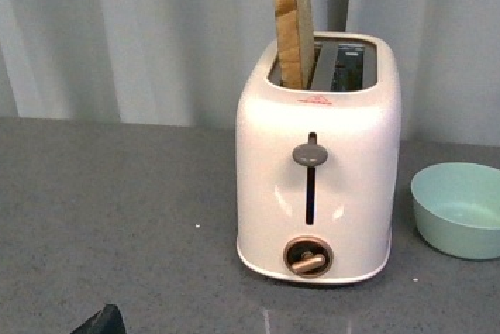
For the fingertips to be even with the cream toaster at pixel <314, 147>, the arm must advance 27.6 centimetres.
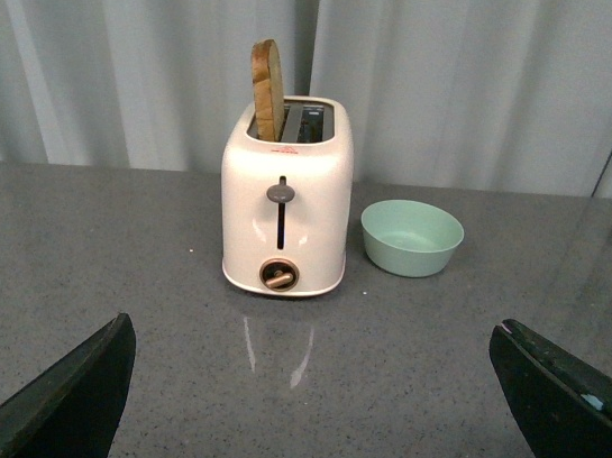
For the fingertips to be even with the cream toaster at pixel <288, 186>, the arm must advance 27.9 centimetres.
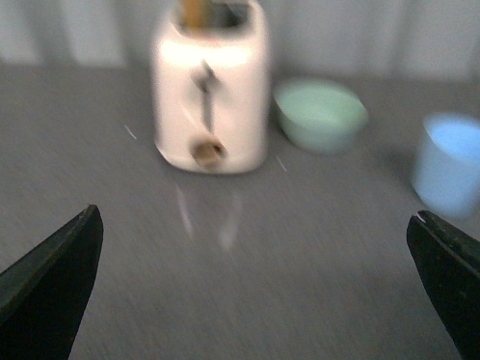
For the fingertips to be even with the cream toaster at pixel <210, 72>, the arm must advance 28.1 centimetres.
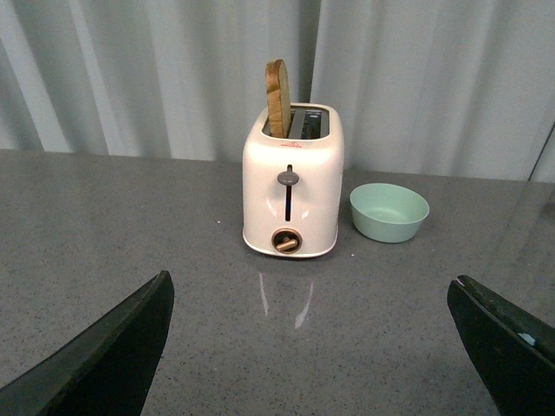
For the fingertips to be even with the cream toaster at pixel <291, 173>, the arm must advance 27.9 centimetres.
